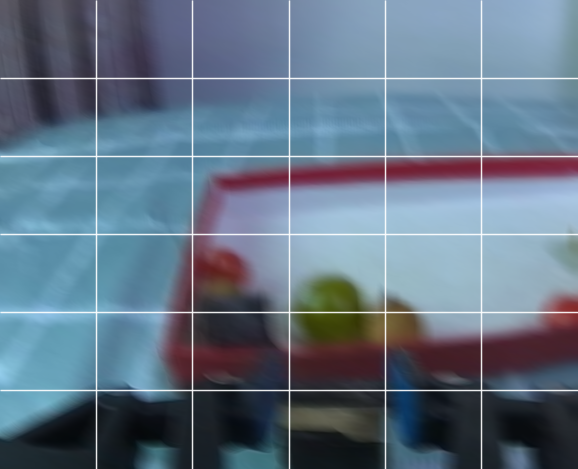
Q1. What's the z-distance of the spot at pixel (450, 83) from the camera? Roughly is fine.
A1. approx. 106 centimetres

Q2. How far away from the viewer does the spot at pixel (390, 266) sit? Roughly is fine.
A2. approx. 28 centimetres

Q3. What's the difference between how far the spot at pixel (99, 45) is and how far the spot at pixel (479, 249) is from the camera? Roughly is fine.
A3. approx. 82 centimetres

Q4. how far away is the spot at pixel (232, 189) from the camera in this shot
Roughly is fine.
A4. approx. 34 centimetres

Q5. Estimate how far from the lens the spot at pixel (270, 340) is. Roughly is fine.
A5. approx. 20 centimetres

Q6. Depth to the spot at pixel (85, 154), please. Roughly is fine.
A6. approx. 52 centimetres

